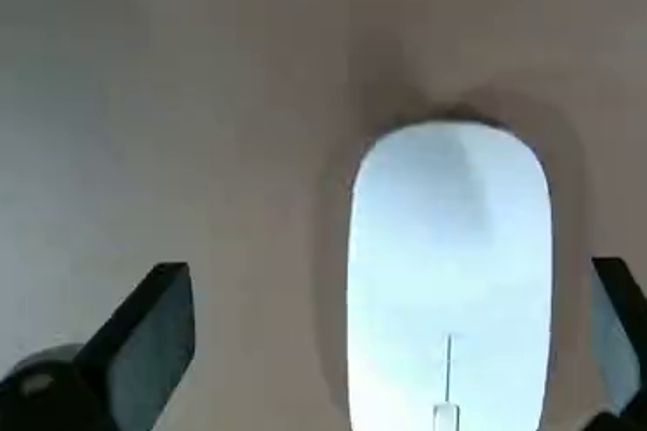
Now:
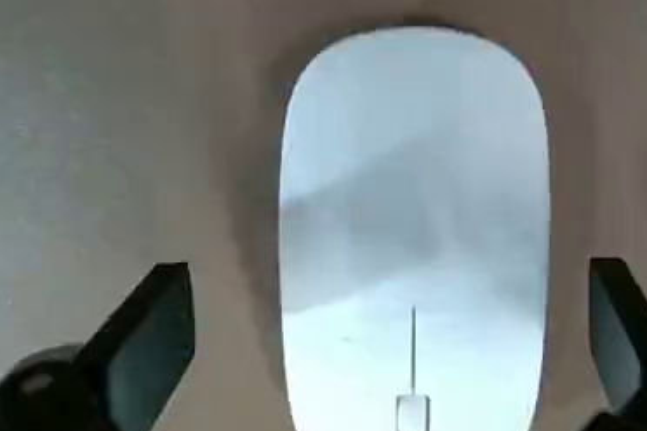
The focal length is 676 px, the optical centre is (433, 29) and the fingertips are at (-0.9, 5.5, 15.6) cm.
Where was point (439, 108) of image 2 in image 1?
[469, 186]
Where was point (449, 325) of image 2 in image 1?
[476, 350]
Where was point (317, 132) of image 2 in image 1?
[376, 206]
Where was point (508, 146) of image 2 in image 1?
[524, 216]
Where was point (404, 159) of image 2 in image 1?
[441, 225]
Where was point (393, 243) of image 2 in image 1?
[430, 291]
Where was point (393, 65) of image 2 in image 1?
[435, 153]
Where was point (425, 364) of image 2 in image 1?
[456, 380]
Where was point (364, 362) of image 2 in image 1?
[407, 379]
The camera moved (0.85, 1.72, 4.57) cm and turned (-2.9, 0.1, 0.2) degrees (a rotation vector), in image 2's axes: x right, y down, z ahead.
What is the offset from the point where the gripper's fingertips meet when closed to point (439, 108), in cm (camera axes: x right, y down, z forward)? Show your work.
Same point in image 1: (469, 186)
Lens distortion: small
Corrected for the turn = (469, 186) rotated by (2.9, -0.1, -0.2) degrees = (468, 150)
Disparity in y = 150 - 108 = 42 px
Pixels from centre = 150 - 29 = 121 px
Depth = (focal length · move down - pixels from centre · move ahead) / disparity = (676 · 1.72 - 121 · 4.57) / 42 = (1162.72 - 552.97) / 42 = 609.75 / 42 = 14.5 cm
Right of the camera = (x - centre x) · depth / focal length = (439 - 433) · 14.5 / 676 = 0.1 cm
Down from the camera = (y - centre y) · depth / focal length = (108 - 29) · 14.5 / 676 = 1.7 cm
Offset = (right, down, depth) - fingertips = (0.1, 1.7, 14.5) - (-0.9, 5.5, 15.6) = (1.0, -3.8, -1.1) cm
Would the fingertips close on that exact spot? no
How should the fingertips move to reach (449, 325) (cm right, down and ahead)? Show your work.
Same point in image 1: (476, 350)
Lens distortion: small
Corrected for the turn = (476, 350) rotated by (2.9, -0.1, -0.2) degrees = (475, 309)
Disparity in x = 475 - 449 = 26 px
Pixels from centre = 475 - 433 = 42 px
Depth = (focal length · move right - pixels from centre · move ahead) / disparity = (676 · 0.85 - 42 · 4.57) / 26 = (574.6 - 191.94) / 26 = 382.66 / 26 = 14.7 cm
Right of the camera = (x - centre x) · depth / focal length = (449 - 433) · 14.7 / 676 = 0.3 cm
Down from the camera = (y - centre y) · depth / focal length = (325 - 29) · 14.7 / 676 = 6.4 cm
Offset = (right, down, depth) - fingertips = (0.3, 6.4, 14.7) - (-0.9, 5.5, 15.6) = (1.2, 0.9, -0.9) cm
Would the fingertips close on that exact spot? yes
